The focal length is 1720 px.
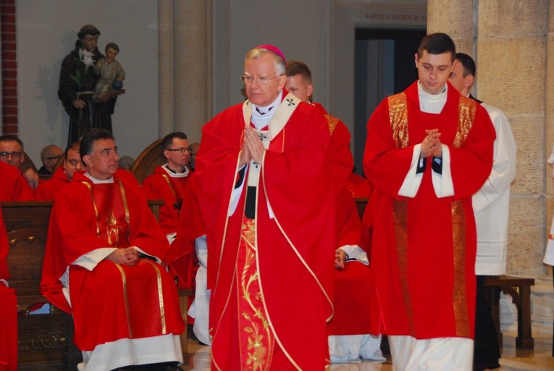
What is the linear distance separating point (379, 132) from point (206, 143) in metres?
1.03

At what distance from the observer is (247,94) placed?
29.2 feet

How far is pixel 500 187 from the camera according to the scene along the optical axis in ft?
34.3

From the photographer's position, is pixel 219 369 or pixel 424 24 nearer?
pixel 219 369

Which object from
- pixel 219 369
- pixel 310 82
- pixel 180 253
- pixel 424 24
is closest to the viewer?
pixel 219 369

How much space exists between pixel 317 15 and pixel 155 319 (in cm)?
1338

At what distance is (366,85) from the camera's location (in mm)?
30303

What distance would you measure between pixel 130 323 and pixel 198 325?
98.1 inches

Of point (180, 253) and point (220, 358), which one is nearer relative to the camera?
point (220, 358)

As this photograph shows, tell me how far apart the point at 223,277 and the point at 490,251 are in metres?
2.29

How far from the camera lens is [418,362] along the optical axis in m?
9.22

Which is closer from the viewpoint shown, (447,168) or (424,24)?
(447,168)

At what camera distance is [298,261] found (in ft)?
28.5

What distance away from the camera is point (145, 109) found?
22.6 m

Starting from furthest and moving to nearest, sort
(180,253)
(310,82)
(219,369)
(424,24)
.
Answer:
(424,24) → (180,253) → (310,82) → (219,369)

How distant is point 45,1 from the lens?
21.9m

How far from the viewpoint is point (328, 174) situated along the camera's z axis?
29.1ft

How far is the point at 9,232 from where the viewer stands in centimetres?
1175

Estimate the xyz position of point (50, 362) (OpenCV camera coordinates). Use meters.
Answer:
(-1.61, 1.26, 12.23)

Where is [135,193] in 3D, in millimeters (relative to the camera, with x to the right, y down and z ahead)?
(-990, 58, 12049)

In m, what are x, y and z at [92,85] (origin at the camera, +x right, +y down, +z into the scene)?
(-2.27, -1.22, 21.12)

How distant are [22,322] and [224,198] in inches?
155

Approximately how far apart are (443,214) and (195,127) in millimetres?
12248
